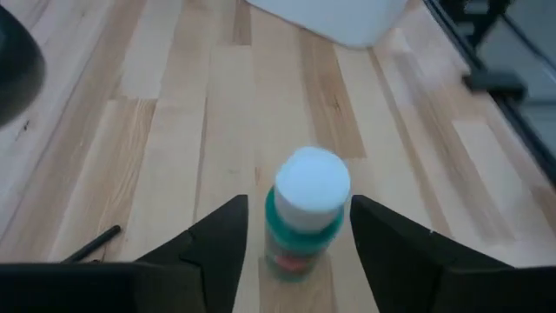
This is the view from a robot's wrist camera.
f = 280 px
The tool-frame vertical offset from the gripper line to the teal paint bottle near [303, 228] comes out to 0.3 centimetres down.
